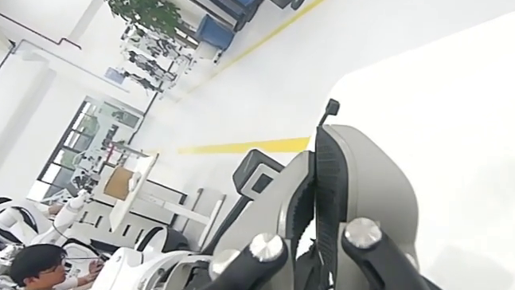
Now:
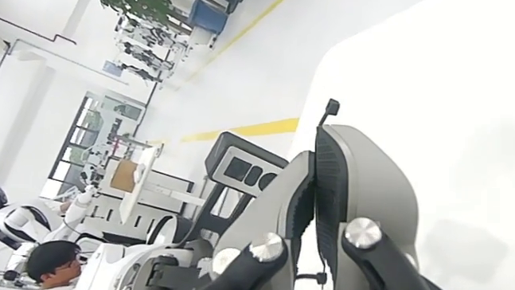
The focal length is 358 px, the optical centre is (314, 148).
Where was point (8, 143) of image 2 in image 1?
[1, 142]
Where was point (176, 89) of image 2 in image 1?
[176, 100]
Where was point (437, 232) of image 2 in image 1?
[444, 257]
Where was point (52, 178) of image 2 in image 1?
[41, 180]
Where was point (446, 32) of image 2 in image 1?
[458, 70]
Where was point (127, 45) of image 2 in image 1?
[132, 53]
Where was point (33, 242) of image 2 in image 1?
[19, 244]
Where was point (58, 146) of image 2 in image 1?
[51, 149]
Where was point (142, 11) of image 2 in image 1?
[151, 22]
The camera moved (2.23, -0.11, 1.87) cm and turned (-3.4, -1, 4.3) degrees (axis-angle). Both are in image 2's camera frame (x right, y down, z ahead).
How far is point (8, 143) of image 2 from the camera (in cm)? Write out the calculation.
In image 1: (1, 142)
Lens distortion: small
With the camera's turn undone = (1, 142) rotated by (3.4, 1, -4.3) degrees = (11, 144)
Shift in x = 11 - 8 = 3 px, too small to triangulate
Depth ≈ 529.4 cm
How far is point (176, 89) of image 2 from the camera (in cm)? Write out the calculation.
In image 1: (176, 100)
Lens distortion: small
With the camera's turn undone = (176, 100) rotated by (3.4, 1, -4.3) degrees = (178, 89)
Shift in x = 178 - 176 = 2 px, too small to triangulate
Depth ≈ 573.5 cm
